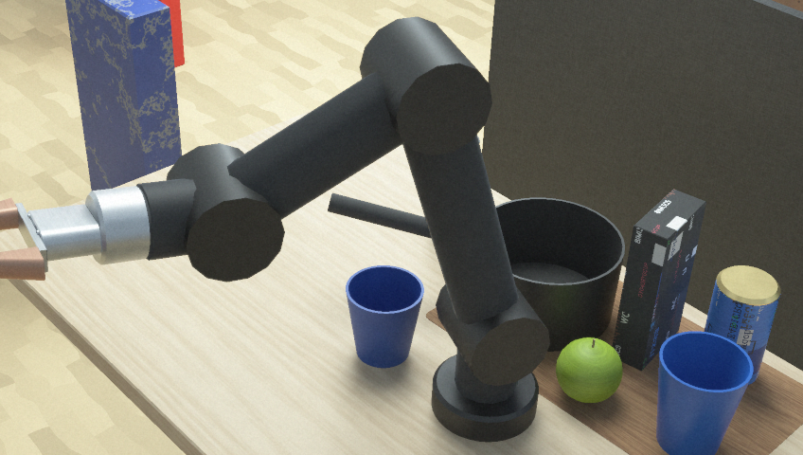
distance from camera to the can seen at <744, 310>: 1.21 meters
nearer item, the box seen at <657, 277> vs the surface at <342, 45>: The box seen at <657, 277>
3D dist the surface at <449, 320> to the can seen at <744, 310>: 0.31 meters
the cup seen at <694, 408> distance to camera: 1.13 meters
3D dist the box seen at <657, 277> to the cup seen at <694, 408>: 0.15 meters
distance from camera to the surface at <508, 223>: 1.40 meters
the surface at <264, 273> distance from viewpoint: 1.41 meters
